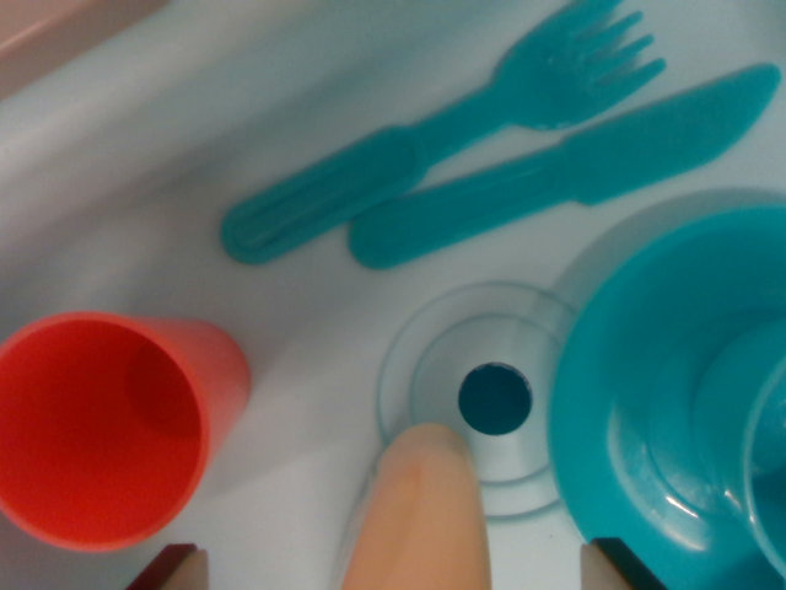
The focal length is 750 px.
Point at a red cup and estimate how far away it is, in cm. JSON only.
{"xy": [105, 432], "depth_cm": 16.4}
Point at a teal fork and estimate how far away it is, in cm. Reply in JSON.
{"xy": [431, 129], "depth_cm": 17.6}
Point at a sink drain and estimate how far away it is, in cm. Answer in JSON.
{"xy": [494, 400], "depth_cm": 18.3}
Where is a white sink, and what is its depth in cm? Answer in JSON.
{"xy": [307, 369], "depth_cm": 18.1}
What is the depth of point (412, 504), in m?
0.137
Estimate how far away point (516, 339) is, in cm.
18.2
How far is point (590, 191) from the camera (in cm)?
17.7
